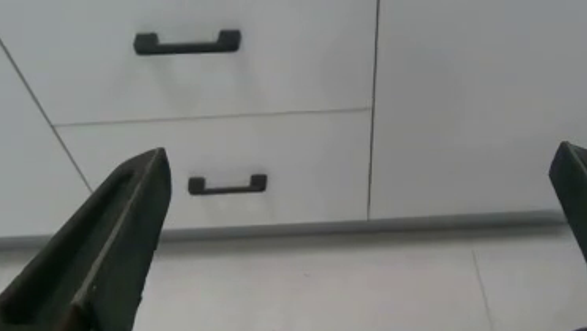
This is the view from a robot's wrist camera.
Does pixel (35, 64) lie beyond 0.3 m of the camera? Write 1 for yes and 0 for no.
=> 1
